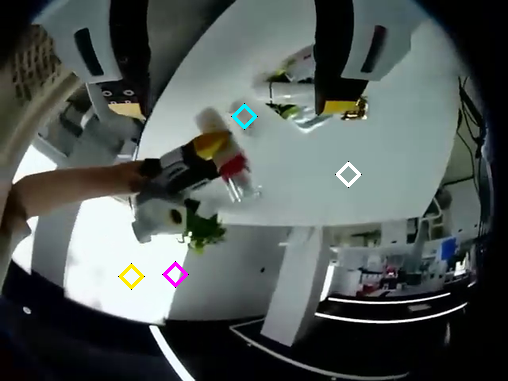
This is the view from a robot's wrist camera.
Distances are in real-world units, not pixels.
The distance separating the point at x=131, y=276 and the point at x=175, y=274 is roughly 71 cm.
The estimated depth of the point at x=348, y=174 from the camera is 47 cm.
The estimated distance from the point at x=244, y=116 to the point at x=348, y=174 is 39 cm.
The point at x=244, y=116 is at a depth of 39 cm.
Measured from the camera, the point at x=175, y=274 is 224 cm away.
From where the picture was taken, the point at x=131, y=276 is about 181 cm away.
